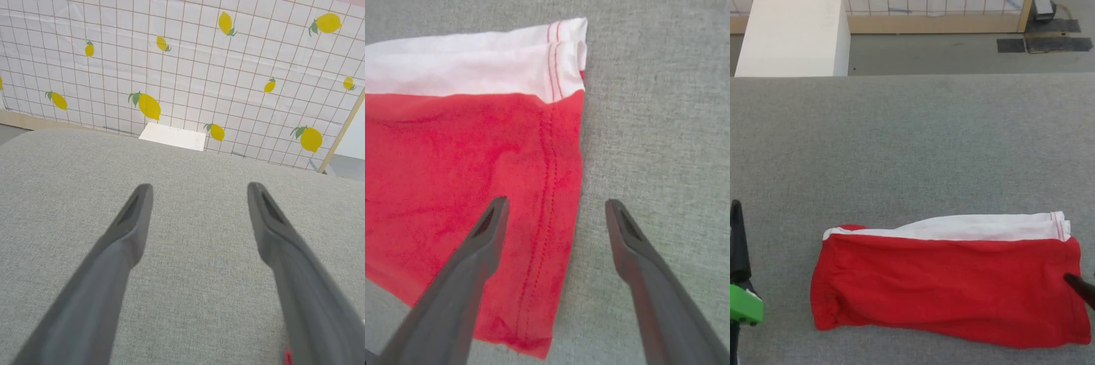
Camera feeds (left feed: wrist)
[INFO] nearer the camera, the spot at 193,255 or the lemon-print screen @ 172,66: spot at 193,255
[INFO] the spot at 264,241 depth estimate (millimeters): 85
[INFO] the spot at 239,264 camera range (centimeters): 23.8
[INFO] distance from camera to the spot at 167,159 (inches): 14.8
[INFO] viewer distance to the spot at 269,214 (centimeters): 8.8
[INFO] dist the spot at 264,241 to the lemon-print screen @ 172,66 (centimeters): 78.8
